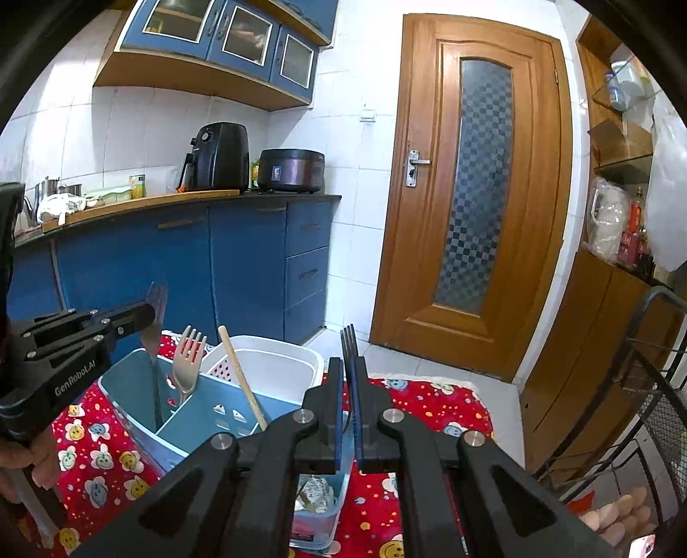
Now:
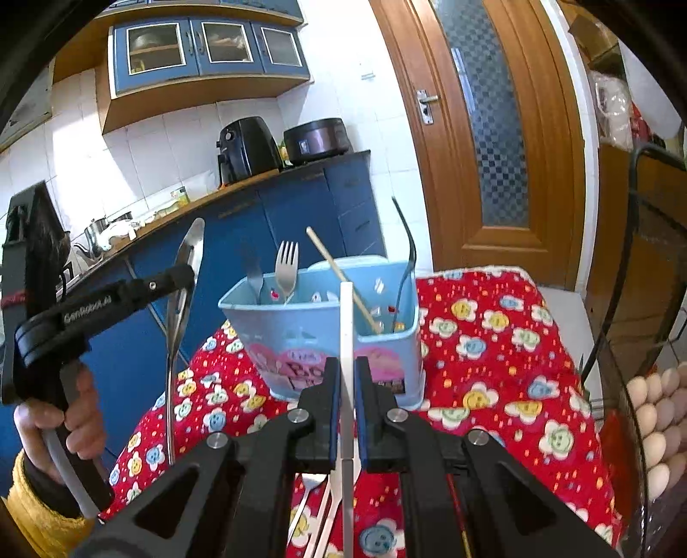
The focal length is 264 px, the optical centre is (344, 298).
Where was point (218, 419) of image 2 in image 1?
[100, 493]
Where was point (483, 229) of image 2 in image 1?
[432, 306]
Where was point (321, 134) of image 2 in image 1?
[298, 165]
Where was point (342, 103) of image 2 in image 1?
[331, 139]
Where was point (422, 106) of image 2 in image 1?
[410, 167]
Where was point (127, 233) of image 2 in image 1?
[58, 214]
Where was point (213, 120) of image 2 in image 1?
[200, 113]
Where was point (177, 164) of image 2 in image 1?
[147, 147]
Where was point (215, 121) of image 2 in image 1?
[201, 116]
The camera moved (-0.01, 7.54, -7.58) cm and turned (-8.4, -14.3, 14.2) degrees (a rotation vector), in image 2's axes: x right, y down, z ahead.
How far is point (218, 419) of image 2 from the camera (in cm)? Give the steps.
Same point in image 1: (100, 493)
Lens distortion: too large to triangulate
Depth by eye ≈ 27.2 cm
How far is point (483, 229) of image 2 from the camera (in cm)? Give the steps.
Same point in image 1: (432, 306)
Lens distortion: too large to triangulate
Depth by eye ≈ 118.0 cm
